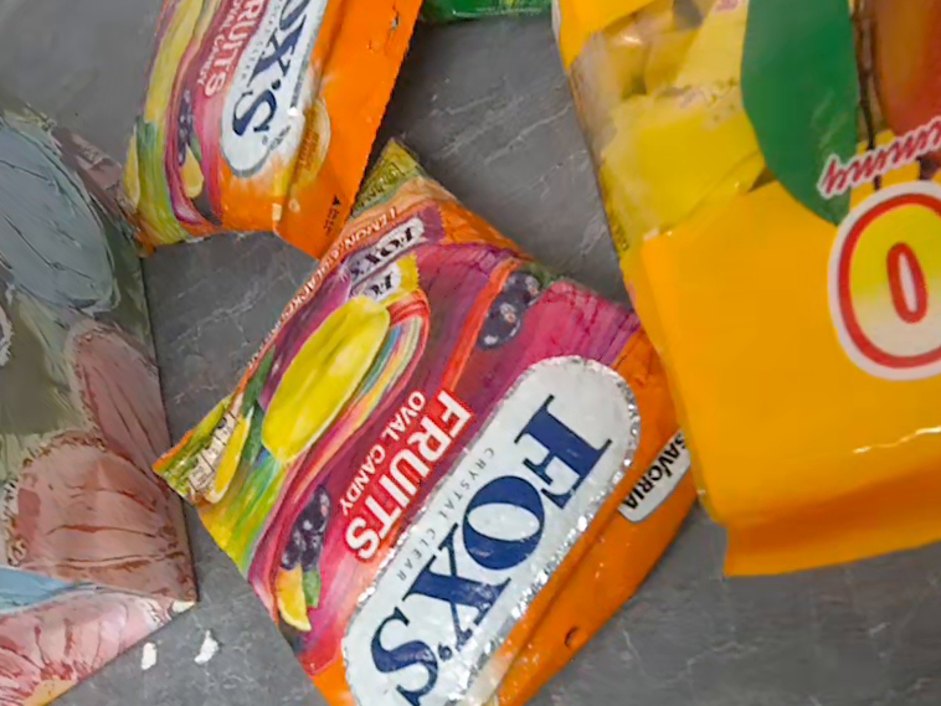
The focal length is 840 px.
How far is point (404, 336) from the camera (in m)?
0.225
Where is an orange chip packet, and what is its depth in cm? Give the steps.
Position in the image: (438, 464)
Edges: (300, 659), (574, 283)
Apparent span = √((574 - 300)² + (659 - 283)²) = 465 px
Physical span ≈ 11.6 cm
Distance = focal length · physical span / apparent span = 840 · 11.6 / 465 = 21.0 cm
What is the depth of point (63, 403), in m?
0.274
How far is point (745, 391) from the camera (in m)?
0.146
